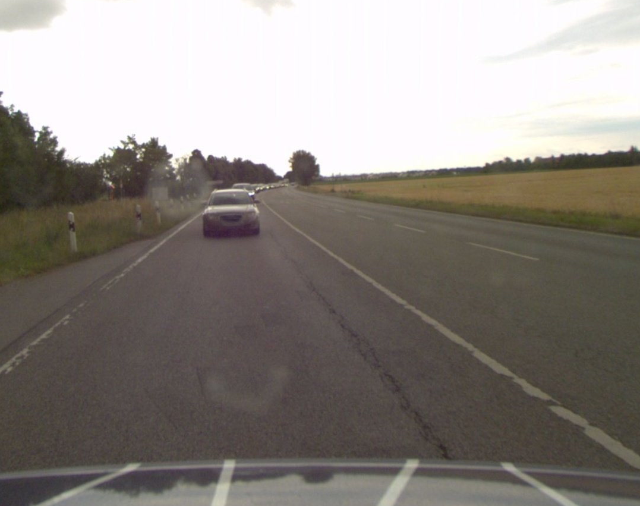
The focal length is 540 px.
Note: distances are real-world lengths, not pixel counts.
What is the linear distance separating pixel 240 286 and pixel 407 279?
2803 mm

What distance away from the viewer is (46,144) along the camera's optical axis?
3260 centimetres

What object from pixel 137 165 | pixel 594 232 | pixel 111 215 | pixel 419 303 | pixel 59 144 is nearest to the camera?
pixel 419 303

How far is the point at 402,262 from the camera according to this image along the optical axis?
11.5 meters

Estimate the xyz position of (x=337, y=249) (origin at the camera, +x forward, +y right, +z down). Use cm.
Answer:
(1369, 31, -13)

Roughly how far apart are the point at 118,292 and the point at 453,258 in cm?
694

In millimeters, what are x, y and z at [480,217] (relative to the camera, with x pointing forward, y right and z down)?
(22972, 6126, -1528)

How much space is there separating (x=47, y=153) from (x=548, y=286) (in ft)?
115

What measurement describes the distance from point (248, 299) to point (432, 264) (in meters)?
4.54

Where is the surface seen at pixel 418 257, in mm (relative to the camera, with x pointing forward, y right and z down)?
(12416, 1998, 33)

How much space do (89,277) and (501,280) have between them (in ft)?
24.2

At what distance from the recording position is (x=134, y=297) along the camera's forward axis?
810 centimetres

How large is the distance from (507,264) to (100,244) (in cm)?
1111

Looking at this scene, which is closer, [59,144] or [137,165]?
[59,144]

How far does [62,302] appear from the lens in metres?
7.85

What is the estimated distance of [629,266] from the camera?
11.0 m

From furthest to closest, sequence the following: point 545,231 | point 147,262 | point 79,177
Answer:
1. point 79,177
2. point 545,231
3. point 147,262

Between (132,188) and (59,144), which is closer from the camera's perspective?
(59,144)

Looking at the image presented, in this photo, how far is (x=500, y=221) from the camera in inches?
837

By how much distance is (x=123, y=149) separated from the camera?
239 ft

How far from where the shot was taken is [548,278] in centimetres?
970

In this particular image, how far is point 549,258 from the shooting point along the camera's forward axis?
12.1m

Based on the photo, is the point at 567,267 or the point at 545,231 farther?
the point at 545,231
